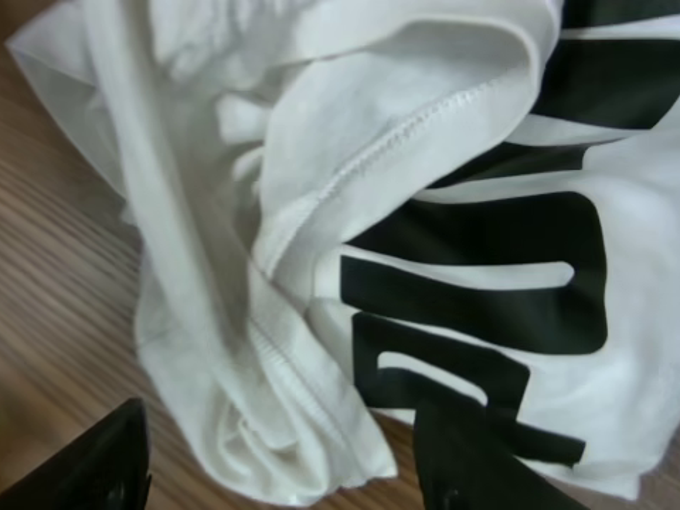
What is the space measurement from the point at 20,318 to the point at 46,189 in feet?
0.266

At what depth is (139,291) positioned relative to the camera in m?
0.230

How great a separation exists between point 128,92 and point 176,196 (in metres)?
0.033

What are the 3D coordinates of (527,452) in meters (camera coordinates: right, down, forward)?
(0.065, 0.069, 0.168)

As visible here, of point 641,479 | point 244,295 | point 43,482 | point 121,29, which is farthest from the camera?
point 641,479

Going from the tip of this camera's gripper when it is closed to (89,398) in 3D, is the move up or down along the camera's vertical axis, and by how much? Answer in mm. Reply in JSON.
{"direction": "down", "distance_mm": 48}

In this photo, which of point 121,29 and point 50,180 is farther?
point 50,180

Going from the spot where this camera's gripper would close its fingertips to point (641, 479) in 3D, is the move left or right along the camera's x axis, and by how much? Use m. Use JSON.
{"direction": "right", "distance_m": 0.126}

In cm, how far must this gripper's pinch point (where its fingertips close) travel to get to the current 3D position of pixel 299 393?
7.0

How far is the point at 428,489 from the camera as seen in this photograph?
9.0 centimetres

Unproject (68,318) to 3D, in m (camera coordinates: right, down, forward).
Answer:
(-0.153, 0.036, 0.244)

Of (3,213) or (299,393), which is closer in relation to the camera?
(299,393)

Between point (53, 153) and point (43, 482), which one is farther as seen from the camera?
point (53, 153)

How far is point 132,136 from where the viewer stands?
0.429 feet

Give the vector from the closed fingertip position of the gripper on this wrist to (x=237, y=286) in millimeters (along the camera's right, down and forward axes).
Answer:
(-25, -24, 62)

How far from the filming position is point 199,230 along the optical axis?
0.474 ft

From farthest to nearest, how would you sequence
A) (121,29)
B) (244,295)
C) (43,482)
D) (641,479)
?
1. (641,479)
2. (244,295)
3. (121,29)
4. (43,482)

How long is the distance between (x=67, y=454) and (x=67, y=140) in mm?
210

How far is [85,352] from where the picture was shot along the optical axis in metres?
0.245

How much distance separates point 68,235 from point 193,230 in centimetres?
13.6

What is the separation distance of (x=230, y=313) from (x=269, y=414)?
0.041m

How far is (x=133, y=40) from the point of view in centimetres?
12.5

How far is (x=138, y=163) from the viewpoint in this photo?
0.133m

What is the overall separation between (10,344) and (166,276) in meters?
0.189

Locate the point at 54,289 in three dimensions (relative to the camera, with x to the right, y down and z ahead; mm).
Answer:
(-161, 20, 243)

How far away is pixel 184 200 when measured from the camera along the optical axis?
0.461ft

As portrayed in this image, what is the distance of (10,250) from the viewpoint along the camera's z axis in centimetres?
24.6
